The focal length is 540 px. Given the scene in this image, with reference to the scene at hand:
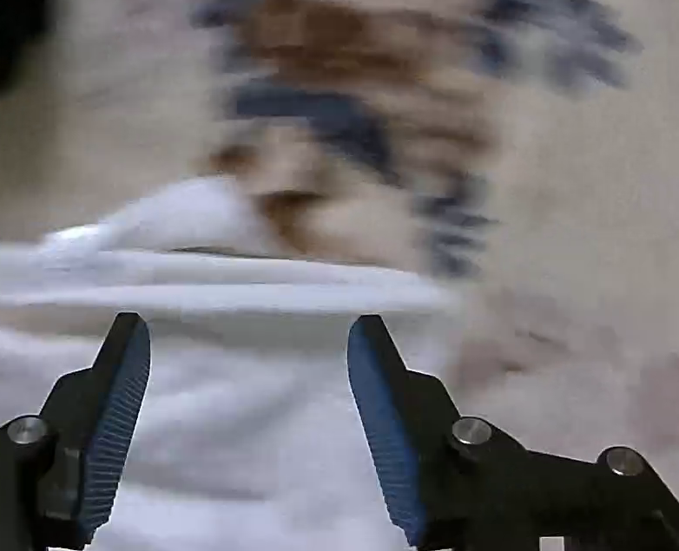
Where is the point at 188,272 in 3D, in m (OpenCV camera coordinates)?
(-0.065, 0.000, 0.228)

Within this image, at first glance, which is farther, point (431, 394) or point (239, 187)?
point (239, 187)

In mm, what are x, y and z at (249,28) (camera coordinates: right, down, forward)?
(-40, -115, 228)

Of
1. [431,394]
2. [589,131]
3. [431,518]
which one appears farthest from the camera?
[589,131]

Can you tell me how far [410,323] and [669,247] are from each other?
0.422 ft

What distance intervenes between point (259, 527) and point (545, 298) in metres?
0.16

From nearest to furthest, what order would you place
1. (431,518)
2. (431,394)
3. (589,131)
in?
(431,518) < (431,394) < (589,131)

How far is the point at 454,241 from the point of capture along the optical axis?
0.731ft

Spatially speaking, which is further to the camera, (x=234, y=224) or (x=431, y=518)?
(x=234, y=224)

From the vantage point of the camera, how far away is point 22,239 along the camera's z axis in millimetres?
231

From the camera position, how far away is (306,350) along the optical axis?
22.6 cm

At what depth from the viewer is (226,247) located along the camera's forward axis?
228mm

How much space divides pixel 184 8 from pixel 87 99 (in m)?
0.07

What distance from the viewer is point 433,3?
22.2 centimetres

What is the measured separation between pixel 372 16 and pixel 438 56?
0.117 ft

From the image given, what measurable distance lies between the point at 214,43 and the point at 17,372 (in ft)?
0.63

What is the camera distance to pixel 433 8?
0.22m

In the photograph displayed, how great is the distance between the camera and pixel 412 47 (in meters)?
0.22

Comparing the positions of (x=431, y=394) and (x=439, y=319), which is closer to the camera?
(x=431, y=394)

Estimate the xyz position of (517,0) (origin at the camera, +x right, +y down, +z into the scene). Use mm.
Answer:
(89, -124, 220)

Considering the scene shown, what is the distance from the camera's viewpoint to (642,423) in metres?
0.22

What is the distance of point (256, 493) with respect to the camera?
220 millimetres
